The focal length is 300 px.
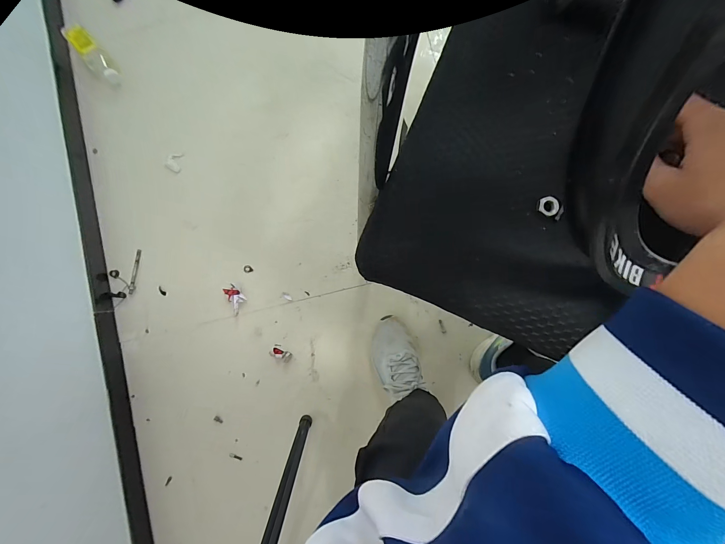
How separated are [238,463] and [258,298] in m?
0.396

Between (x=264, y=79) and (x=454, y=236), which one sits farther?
(x=264, y=79)

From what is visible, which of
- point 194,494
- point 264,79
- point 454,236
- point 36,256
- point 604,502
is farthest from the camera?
point 264,79

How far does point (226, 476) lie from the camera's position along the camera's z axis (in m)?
0.728

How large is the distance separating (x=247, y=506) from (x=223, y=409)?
0.237 meters

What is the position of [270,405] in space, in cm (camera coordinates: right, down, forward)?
(-22.4, 32.3, 73.7)

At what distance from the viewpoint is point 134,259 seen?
0.753 meters

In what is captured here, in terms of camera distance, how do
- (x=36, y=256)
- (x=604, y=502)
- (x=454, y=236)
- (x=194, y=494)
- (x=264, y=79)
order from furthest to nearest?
(x=264, y=79) > (x=194, y=494) > (x=36, y=256) > (x=454, y=236) > (x=604, y=502)

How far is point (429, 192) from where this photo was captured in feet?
0.888

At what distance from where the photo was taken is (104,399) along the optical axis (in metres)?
0.665

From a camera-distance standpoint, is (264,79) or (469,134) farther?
(264,79)

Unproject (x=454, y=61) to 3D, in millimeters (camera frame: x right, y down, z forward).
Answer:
(87, -200, 289)

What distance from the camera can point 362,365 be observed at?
73.5 cm

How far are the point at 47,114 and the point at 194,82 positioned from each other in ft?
1.157

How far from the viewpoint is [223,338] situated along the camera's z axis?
73.8cm

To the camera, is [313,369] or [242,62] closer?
[313,369]

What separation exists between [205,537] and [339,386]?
1.571ft

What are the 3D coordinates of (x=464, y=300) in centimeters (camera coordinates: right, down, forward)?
(9.0, 2.5, 26.8)

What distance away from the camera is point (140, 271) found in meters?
0.760

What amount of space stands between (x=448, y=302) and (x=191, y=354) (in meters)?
0.698

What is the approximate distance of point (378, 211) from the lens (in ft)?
0.910

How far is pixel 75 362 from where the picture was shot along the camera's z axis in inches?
24.15

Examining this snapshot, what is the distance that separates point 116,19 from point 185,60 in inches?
6.05
